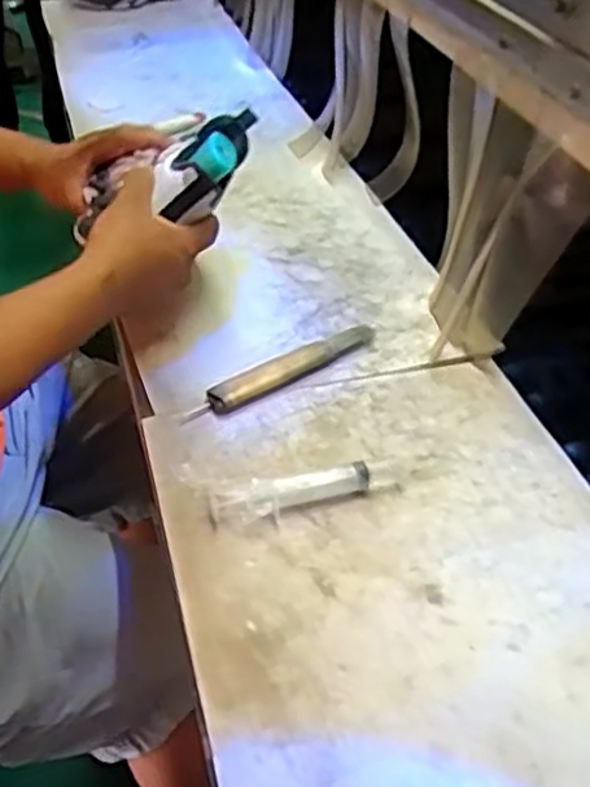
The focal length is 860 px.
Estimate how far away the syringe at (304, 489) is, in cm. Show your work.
Opposite edges: (208, 511), (397, 469)
True span ≈ 13.4 cm
Apparent span = √((397 - 208)² + (511 - 469)²) = 194 px
Distance from the camera = focal length · true span / apparent span = 860 · 13.4 / 194 = 59.4 cm
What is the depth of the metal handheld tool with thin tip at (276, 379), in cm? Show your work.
Opposite edges: (180, 420), (370, 327)
True span ≈ 17.4 cm
Apparent span = √((370 - 180)² + (420 - 327)²) = 212 px
Distance from the camera = focal length · true span / apparent span = 860 · 17.4 / 212 = 70.6 cm
